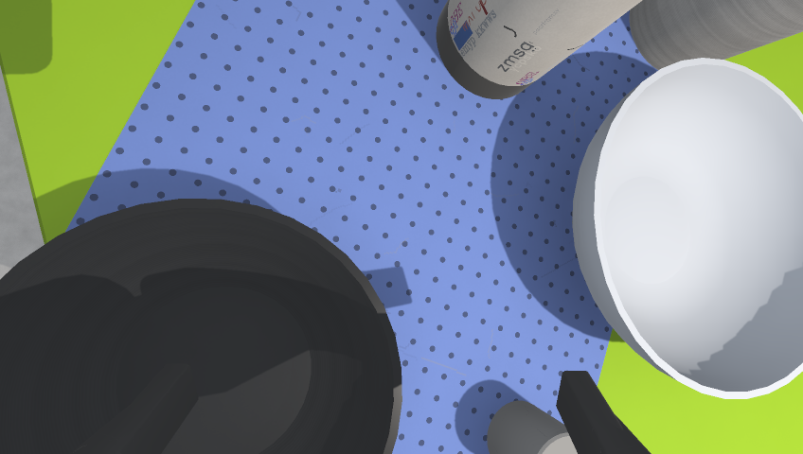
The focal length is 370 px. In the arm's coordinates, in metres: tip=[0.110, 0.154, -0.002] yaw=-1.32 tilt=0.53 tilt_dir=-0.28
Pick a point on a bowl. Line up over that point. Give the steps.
Bowl: at (209, 308)
Where the gripper would land: (359, 357)
Offset right in the picture ~ -0.054 m
Offset up in the picture ~ 0.017 m
Picture right, in the arm's axes = (cos(yaw), sin(yaw)) = (cos(-1.32), sin(-1.32)) = (0.248, -0.969)
Picture up, in the arm's axes = (-sin(yaw), cos(yaw)) = (0.969, 0.248)
Move = offset right * picture right + offset up * picture up = -0.054 * (0.248, -0.969) + 0.017 * (0.969, 0.248) = (0.003, 0.057) m
Goal = tip + move = (0.110, 0.154) + (0.003, 0.057) = (0.113, 0.211) m
Distance to move = sqrt(0.003**2 + 0.057**2) = 0.057 m
Lined up already (within 0.02 m)? 0.057 >= 0.02, so no
